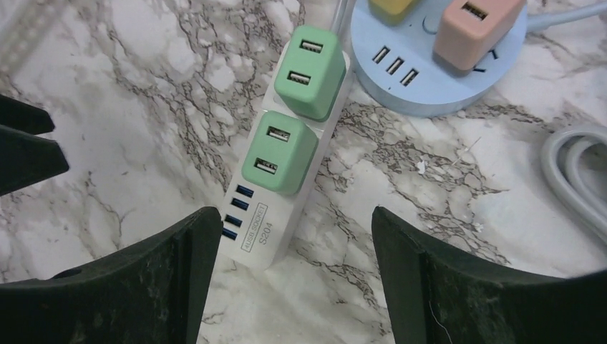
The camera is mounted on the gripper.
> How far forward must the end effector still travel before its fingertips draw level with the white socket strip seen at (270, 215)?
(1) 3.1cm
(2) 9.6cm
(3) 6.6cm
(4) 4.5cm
(1)
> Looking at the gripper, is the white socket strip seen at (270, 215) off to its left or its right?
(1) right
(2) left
(2)
